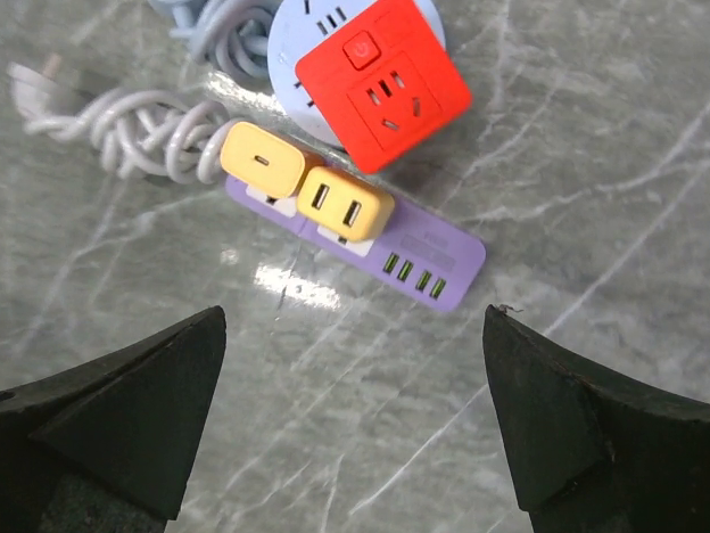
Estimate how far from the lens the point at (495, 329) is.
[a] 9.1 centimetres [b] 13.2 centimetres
b
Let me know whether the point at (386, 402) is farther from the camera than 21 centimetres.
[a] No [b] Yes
b
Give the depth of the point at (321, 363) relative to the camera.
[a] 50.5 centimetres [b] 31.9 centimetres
b
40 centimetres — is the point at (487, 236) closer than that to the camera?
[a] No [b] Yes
b
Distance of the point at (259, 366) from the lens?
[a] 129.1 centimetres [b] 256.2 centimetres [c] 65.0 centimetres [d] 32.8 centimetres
d
